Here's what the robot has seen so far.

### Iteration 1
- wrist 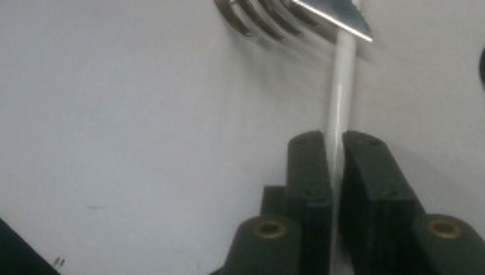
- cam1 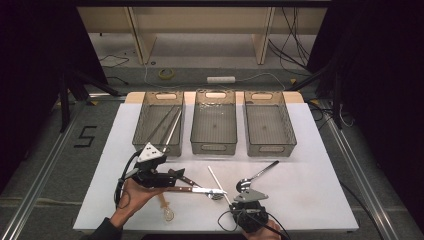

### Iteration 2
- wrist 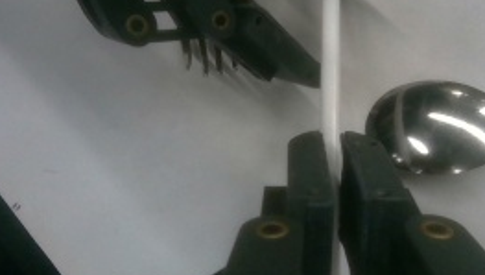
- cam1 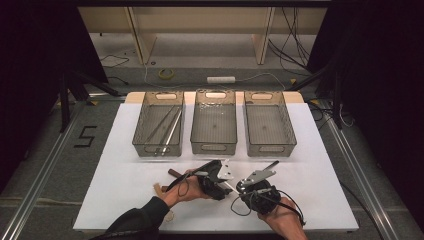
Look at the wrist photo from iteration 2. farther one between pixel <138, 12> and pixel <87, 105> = pixel <87, 105>
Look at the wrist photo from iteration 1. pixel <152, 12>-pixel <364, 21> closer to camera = pixel <364, 21>
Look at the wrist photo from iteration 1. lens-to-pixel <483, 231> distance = 10 centimeters
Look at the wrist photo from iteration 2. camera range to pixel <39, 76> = 18 centimeters
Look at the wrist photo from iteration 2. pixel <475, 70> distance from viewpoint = 15 centimeters
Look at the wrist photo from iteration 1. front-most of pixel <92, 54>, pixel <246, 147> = pixel <246, 147>
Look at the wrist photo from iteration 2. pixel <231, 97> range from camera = 16 centimeters
